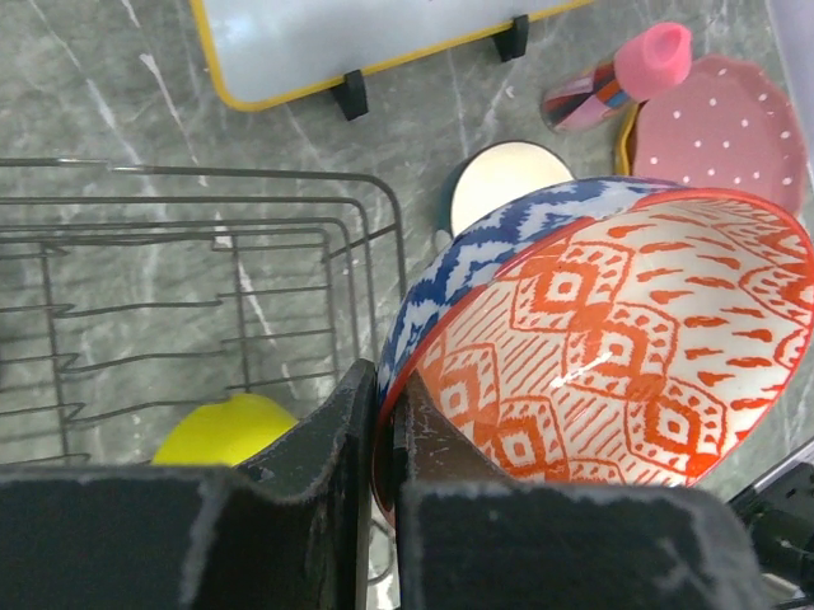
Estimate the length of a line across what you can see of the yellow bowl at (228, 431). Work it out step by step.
Physical span ≈ 7.5 cm
Edges: (156, 455), (288, 413)
Span in the image = sqrt((288 - 156)^2 + (455 - 413)^2) = 139 px
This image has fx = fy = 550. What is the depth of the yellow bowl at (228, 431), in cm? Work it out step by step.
Depth = focal length * physical span / span in the image = 550 * 7.5 / 139 = 29.7 cm
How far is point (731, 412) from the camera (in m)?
0.16
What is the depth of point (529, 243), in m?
0.10
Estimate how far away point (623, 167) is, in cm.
47.6
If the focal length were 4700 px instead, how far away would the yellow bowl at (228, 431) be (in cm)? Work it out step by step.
Depth = focal length * physical span / span in the image = 4700 * 7.5 / 139 = 253.6 cm
